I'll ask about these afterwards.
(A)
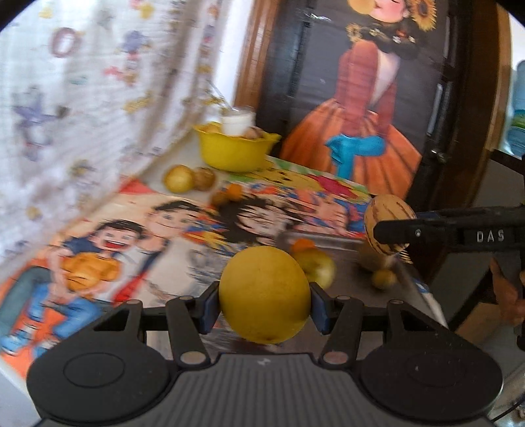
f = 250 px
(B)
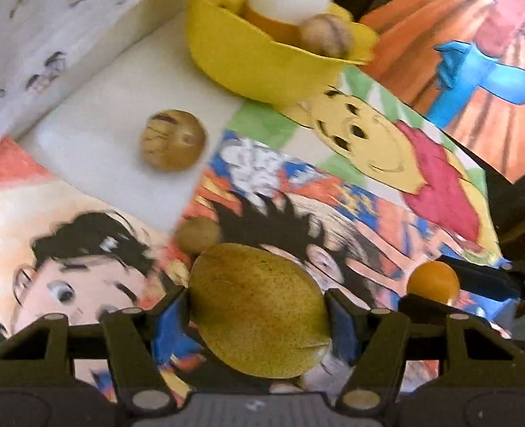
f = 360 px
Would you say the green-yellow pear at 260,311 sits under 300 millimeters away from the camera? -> Yes.
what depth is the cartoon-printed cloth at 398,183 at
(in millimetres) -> 377 millimeters from the camera.
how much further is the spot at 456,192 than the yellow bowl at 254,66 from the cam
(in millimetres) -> 139 millimeters behind.
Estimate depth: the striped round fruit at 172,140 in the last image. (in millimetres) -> Its depth is about 237 millimeters.
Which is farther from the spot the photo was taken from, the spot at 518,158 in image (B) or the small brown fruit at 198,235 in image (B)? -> Farther: the spot at 518,158 in image (B)
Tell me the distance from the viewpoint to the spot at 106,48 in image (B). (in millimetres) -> It's roughly 276 millimeters from the lens.
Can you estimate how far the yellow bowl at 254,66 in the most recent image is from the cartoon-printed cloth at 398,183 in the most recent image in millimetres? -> It's about 203 millimeters.
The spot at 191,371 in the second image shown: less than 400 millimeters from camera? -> Yes.
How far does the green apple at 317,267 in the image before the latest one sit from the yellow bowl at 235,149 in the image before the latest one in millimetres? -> approx 360 millimeters
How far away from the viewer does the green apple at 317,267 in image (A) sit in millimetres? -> 237 millimeters from the camera.
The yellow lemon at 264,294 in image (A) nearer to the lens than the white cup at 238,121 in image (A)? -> Yes.
